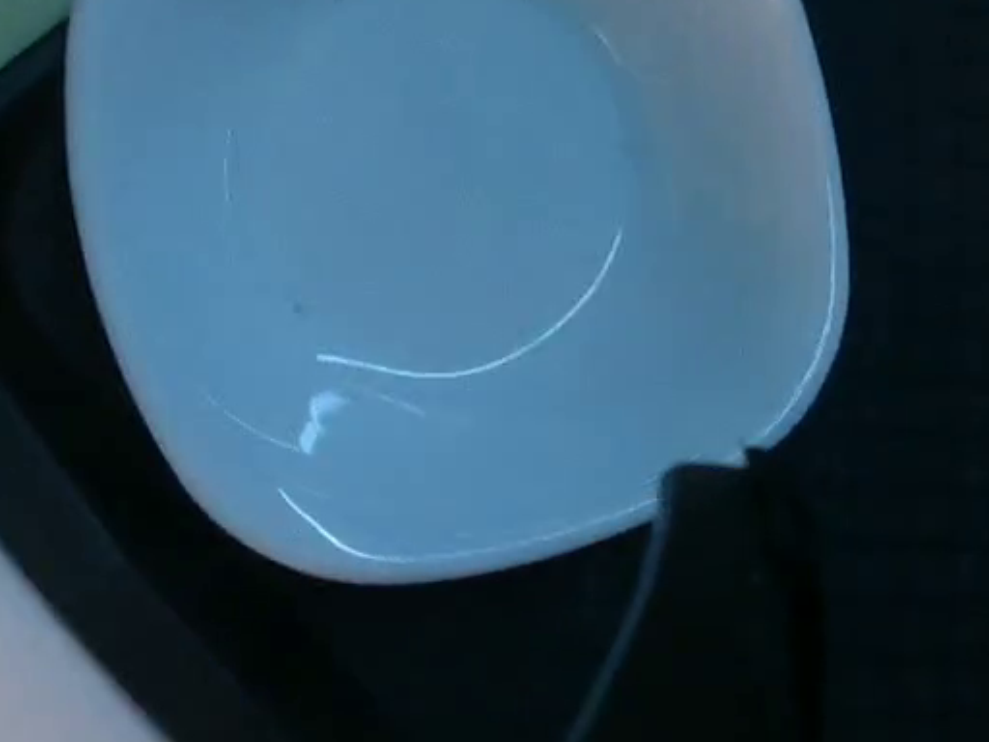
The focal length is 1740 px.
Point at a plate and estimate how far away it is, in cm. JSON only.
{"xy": [458, 159], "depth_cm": 31.0}
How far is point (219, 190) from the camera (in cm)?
28.9
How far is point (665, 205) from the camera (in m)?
0.314
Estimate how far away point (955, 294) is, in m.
0.339
